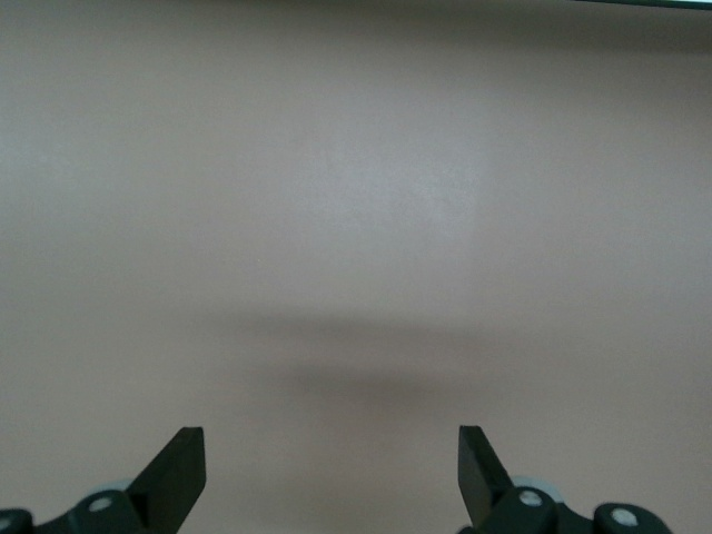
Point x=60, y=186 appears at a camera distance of 22 in.
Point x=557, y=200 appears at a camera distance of 21 in.
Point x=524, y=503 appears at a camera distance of 4 in.
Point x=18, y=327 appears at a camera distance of 23 in.
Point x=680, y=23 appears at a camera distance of 20 in.
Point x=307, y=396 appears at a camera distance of 22 in.
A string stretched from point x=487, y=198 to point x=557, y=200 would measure 3 in.
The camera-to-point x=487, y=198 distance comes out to 21 in.
